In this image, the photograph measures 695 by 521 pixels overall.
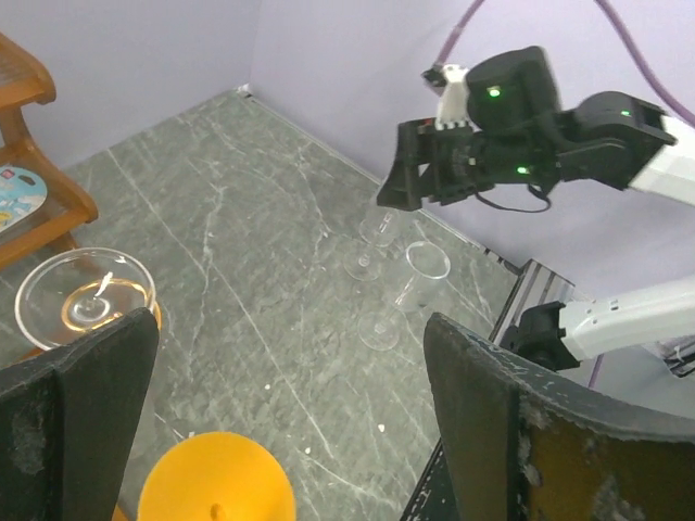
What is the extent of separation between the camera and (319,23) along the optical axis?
0.87 m

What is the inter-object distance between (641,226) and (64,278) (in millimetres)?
836

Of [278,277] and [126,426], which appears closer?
[126,426]

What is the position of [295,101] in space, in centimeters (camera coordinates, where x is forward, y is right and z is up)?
(99.3, -11.2, 33.8)

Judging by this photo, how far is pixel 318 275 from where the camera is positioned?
747 millimetres

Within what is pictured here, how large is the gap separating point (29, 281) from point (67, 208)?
0.29m

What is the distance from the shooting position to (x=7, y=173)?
1.610 ft

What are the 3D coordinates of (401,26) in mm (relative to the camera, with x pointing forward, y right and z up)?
(798, 89, 394)

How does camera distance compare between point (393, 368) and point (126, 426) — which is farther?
point (393, 368)

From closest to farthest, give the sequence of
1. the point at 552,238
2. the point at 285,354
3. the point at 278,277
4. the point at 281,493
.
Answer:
1. the point at 281,493
2. the point at 285,354
3. the point at 278,277
4. the point at 552,238

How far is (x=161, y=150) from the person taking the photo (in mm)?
811

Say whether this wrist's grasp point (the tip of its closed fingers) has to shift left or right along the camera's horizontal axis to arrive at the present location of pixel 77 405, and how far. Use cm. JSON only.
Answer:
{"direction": "left", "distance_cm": 3.8}

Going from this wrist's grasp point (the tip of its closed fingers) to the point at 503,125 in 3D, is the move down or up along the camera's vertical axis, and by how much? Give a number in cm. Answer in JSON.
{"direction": "up", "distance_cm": 14.5}

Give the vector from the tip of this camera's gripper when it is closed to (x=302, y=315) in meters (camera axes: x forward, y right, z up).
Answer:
(0.540, -0.049, -0.062)

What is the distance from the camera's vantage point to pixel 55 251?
614 mm

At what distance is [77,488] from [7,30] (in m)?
0.64

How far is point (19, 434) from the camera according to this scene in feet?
0.24

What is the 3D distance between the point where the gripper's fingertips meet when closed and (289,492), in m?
0.13

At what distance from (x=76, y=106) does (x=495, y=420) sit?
0.77m

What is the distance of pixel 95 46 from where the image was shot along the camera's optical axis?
0.64 m

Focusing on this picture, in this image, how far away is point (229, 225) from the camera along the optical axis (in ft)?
2.46

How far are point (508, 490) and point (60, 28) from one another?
0.72 metres

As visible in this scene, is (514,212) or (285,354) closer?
(285,354)

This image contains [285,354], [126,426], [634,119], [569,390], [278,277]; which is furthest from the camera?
[278,277]

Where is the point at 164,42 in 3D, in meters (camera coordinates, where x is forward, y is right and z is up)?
(0.750, -0.303, 0.360)

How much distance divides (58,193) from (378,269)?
48.7 centimetres

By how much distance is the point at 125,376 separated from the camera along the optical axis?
0.386 ft
